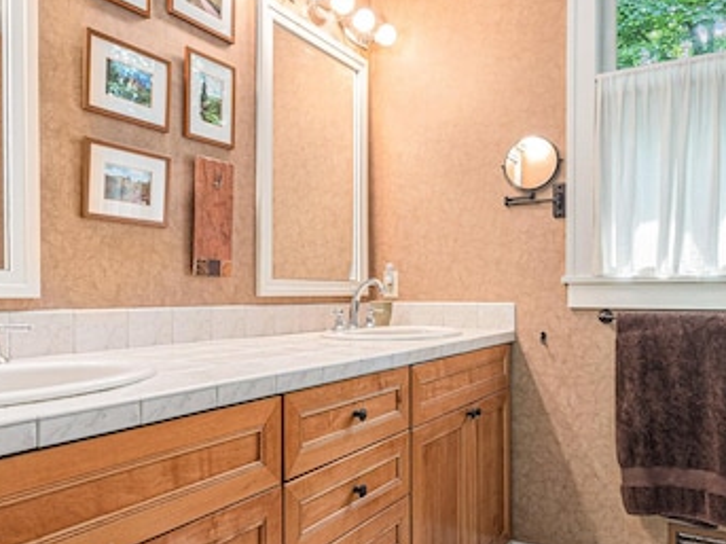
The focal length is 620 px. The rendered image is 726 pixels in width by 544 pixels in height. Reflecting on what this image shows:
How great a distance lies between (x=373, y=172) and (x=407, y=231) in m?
0.30

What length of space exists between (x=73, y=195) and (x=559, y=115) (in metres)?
1.62

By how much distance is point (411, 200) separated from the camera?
8.28 feet

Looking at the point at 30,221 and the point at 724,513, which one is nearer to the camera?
the point at 30,221

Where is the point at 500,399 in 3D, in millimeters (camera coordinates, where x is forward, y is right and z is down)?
(2190, 483, 445)

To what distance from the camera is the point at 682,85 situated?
2.00 m

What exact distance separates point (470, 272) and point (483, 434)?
64cm

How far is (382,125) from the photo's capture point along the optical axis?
8.51ft

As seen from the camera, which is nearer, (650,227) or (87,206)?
(87,206)

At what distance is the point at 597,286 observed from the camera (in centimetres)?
213

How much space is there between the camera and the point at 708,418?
1899 mm

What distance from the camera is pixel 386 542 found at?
1472mm

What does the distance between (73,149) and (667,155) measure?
1.76 meters

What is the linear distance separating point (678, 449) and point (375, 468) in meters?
1.08

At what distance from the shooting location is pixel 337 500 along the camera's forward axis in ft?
4.26

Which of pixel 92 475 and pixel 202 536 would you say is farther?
pixel 202 536

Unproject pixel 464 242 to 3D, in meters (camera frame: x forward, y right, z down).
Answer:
(2.40, 0.39, -0.11)

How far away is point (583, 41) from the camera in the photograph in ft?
7.15

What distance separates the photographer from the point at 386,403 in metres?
1.48

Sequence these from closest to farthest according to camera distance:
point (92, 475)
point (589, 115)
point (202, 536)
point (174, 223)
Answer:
point (92, 475) < point (202, 536) < point (174, 223) < point (589, 115)

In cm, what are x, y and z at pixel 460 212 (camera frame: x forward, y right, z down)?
(241, 38, -23)

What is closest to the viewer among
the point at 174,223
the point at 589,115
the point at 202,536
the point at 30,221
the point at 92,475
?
the point at 92,475

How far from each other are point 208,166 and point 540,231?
3.88 ft
